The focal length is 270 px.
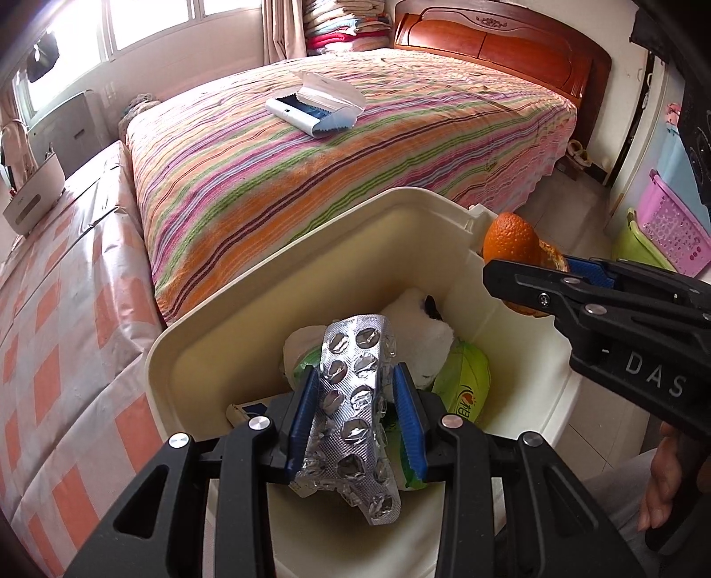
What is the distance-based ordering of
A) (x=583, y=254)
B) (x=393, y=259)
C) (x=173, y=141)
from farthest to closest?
1. (x=583, y=254)
2. (x=173, y=141)
3. (x=393, y=259)

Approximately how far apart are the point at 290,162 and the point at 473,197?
0.345m

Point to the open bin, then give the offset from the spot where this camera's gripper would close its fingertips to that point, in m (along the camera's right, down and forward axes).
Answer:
(311, 275), offset (-0.026, -0.050, 0.029)

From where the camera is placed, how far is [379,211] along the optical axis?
0.175 m

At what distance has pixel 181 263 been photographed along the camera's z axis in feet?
0.578

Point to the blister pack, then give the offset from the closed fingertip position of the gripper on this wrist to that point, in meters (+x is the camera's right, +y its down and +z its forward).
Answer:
[353,400], offset (0.000, 0.005, -0.025)

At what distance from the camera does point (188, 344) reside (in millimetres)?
122

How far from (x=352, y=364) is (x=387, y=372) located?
0.056ft

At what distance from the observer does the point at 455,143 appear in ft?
1.027

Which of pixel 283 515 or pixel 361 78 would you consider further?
pixel 361 78

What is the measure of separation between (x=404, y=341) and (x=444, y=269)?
0.065m

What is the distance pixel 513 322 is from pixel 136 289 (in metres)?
0.284

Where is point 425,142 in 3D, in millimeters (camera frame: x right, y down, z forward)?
(83, -189, 277)

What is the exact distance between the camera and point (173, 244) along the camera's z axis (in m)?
0.188

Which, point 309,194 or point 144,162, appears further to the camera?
point 144,162

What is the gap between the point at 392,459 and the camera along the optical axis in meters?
0.161

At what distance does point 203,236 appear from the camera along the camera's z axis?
0.180 metres

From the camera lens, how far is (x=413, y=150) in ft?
0.876

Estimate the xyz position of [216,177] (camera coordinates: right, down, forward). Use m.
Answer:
(-0.127, -0.113, 0.207)
